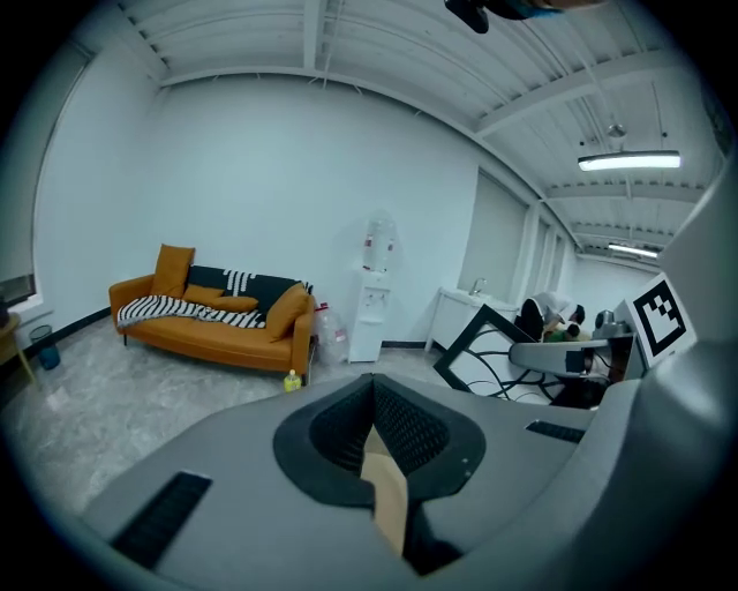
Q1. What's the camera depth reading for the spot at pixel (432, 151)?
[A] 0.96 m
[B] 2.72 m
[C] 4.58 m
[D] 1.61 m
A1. D

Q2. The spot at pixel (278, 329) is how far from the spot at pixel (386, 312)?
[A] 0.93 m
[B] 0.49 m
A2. A

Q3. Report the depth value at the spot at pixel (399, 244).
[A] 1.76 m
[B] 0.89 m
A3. A

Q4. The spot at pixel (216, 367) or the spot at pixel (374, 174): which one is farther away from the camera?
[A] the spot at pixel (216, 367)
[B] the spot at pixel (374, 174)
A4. B

